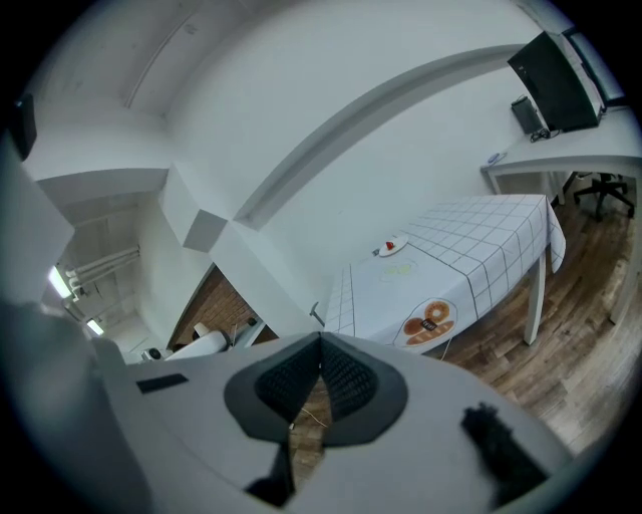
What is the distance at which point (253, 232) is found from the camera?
102.4 cm

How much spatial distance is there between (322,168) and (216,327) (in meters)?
2.06

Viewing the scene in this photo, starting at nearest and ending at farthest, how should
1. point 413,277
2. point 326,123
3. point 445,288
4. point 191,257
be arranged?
point 445,288 → point 413,277 → point 326,123 → point 191,257

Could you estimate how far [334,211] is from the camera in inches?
35.08

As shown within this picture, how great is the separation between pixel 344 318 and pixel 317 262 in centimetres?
60.6

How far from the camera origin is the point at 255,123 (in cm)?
70.5

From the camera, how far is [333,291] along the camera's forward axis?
0.70 meters

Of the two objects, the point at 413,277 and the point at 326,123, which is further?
the point at 326,123

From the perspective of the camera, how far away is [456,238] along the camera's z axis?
1.213 feet

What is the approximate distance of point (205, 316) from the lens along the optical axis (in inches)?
60.51

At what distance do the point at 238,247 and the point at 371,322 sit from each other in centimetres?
94.0

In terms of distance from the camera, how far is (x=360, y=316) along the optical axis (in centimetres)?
40.6

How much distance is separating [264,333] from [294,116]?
69.08 inches

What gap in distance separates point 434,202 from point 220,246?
56.69 inches

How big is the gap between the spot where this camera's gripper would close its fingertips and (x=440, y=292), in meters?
0.32

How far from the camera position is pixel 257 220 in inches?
40.25

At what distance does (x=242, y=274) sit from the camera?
3.328 feet

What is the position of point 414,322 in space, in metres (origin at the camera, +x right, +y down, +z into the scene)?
(0.213, 0.152, 0.296)

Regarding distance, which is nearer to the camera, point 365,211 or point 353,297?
point 353,297

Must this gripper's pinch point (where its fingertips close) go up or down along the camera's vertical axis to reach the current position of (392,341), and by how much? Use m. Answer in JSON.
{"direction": "down", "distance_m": 0.156}

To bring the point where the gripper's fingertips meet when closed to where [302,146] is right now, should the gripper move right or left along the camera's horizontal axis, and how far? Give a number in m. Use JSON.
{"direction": "left", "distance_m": 0.095}

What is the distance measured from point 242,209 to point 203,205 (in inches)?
9.91

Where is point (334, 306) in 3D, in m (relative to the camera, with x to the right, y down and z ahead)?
(0.050, 0.194, 0.559)

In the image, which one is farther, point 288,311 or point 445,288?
point 288,311

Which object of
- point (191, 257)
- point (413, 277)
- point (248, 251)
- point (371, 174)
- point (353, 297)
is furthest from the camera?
point (191, 257)

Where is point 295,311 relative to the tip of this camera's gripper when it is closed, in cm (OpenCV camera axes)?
(-17.6, 34.2, 92.0)

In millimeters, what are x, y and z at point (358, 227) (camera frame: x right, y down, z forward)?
(225, -173, 891)
